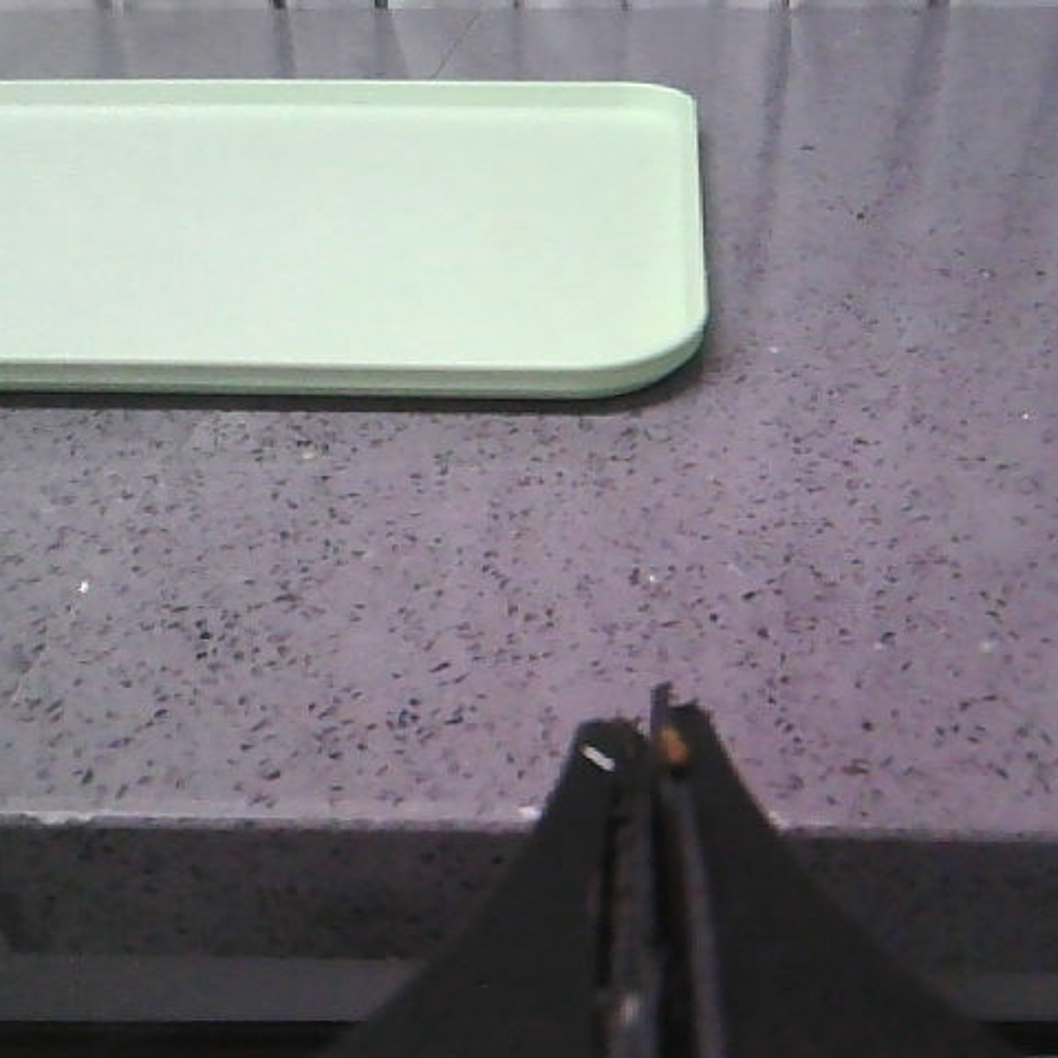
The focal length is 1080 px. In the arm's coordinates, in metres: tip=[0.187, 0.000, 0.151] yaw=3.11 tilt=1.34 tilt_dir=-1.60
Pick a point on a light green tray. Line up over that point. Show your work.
Light green tray: pixel (82, 274)
Where the gripper would land: (666, 1040)
Error right in the image ≈ -0.172 m
Error up in the image ≈ 0.240 m
Image right, in the arm's axes = (cos(yaw), sin(yaw)) = (cos(3.11), sin(3.11)) = (-1.000, 0.032)
Image up, in the arm's axes = (-sin(yaw), cos(yaw)) = (-0.032, -1.000)
Move = error right * image right + error up * image up = -0.172 * (-1.000, 0.032) + 0.240 * (-0.032, -1.000) = (0.164, -0.246) m
New position = tip + move = (0.187, 0.000) + (0.164, -0.246) = (0.351, -0.246) m
Distance to move = sqrt(0.164^2 + (-0.246)^2) = 0.296 m
Already lined up (within 0.02 m)? 0.296 >= 0.02, so no
